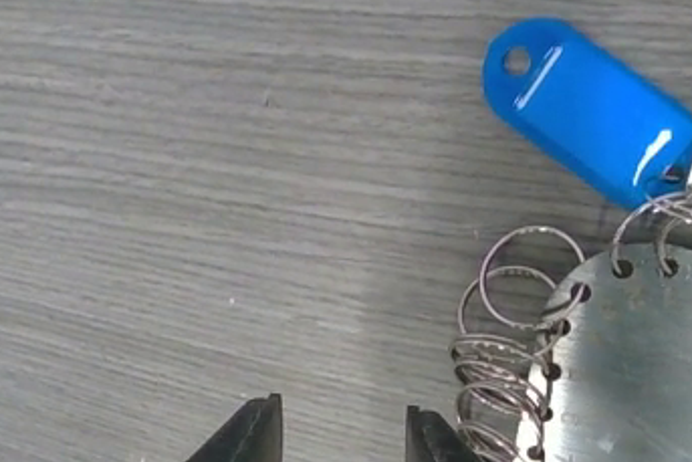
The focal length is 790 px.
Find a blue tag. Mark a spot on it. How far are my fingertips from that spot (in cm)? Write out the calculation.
Where the fingertips would meet: pixel (339, 427), depth: about 14.9 cm
Blue tag: pixel (600, 120), depth: about 15.6 cm
Ahead = object depth - fingertip depth = 15.6 - 14.9 = 0.7 cm
Right of the fingertips: about 5.2 cm
Down from the fingertips: about -6.0 cm
Straight-line distance = sqrt(ahead^2 + right^2 + down^2) = sqrt(0.7^2 + 5.2^2 + (-6.0)^2) = 8.0 cm
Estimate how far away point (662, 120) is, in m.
0.15
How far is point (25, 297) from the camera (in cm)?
23.4
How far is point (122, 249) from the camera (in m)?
0.21
